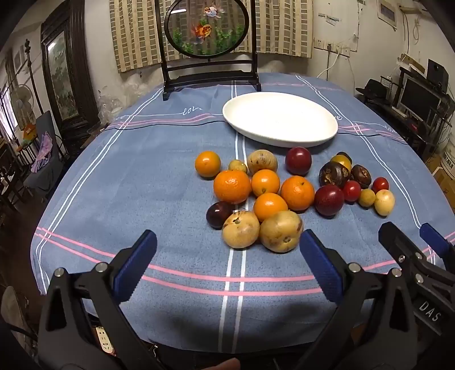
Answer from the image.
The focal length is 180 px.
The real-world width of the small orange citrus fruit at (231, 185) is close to 4 centimetres.
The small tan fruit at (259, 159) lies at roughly 22 centimetres from the camera.
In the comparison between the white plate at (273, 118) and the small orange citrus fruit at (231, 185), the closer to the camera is the small orange citrus fruit.
